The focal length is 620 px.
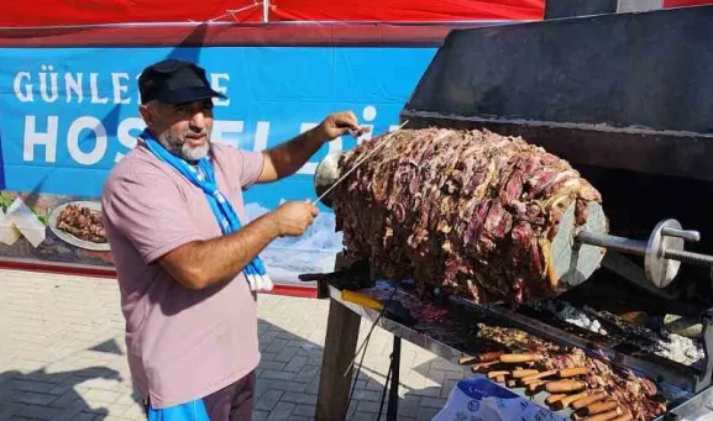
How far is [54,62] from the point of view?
7.40m

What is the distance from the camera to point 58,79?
7.44m

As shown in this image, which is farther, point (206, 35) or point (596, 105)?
point (206, 35)

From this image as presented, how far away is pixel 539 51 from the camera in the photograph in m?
2.98

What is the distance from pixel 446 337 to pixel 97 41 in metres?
6.26

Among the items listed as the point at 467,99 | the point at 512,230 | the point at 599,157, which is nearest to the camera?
the point at 512,230

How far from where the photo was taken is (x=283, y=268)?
7236 millimetres

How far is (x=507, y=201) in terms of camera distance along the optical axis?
2.31 metres

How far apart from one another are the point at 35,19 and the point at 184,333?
6.17 metres

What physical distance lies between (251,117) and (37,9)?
2739mm

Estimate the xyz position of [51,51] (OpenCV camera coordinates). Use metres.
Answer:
(-3.57, -1.87, 7.38)

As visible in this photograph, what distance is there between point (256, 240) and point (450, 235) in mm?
762

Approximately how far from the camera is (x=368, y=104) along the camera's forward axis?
673 cm

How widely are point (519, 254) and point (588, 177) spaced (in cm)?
113

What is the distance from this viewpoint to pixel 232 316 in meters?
2.75

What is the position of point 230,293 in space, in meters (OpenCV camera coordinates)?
(-0.55, 0.37, 2.74)

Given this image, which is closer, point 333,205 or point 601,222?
point 601,222

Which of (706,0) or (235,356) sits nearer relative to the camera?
(235,356)

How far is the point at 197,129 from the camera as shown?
8.87 ft

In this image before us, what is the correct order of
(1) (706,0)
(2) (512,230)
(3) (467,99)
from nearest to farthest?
(2) (512,230)
(3) (467,99)
(1) (706,0)

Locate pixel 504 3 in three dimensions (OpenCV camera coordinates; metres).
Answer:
(1.51, -2.11, 6.26)

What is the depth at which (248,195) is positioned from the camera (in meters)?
7.11

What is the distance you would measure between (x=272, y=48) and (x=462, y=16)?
209 centimetres
